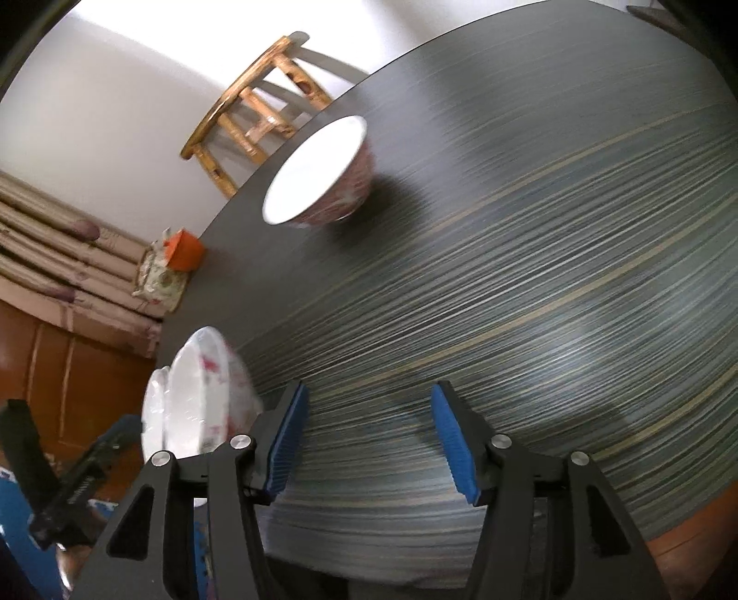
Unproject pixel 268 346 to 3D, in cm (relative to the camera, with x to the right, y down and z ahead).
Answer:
(-9.0, 3.1, 25.1)

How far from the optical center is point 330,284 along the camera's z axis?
0.735 ft

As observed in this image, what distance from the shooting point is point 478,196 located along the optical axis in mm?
166

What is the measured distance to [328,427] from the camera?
0.588 ft

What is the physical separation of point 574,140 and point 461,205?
0.103 meters

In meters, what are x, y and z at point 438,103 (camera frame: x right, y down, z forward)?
(0.073, -0.211, 0.223)

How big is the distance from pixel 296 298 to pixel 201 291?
0.302 metres

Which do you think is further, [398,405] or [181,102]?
[181,102]

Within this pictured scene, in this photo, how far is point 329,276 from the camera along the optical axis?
229 millimetres

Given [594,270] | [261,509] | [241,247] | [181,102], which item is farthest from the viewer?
[181,102]

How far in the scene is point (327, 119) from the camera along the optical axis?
14.54 inches

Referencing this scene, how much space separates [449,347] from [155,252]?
63.1 cm

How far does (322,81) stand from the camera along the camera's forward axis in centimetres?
48.5

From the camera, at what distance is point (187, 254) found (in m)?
0.470

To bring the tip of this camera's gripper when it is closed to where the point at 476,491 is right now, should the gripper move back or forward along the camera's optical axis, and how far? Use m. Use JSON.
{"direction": "back", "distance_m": 0.070}

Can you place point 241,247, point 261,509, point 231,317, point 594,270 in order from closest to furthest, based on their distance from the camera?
point 594,270 → point 261,509 → point 231,317 → point 241,247

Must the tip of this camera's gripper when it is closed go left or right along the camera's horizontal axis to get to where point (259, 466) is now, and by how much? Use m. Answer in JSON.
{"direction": "left", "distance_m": 0.031}

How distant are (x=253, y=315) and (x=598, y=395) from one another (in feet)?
0.984

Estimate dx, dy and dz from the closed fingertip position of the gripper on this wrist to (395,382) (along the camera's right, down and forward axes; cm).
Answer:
(1.6, 0.4, 3.2)

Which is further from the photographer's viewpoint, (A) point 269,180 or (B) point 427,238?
(A) point 269,180

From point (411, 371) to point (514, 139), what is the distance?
7.10 inches

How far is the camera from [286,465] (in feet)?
0.257

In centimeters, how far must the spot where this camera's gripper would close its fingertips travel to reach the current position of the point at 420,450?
4.6

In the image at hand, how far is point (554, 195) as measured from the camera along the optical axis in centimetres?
13.1

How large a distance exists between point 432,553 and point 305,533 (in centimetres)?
10.0

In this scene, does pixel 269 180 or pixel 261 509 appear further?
pixel 269 180

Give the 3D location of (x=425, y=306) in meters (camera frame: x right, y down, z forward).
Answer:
(0.034, -0.004, 0.166)
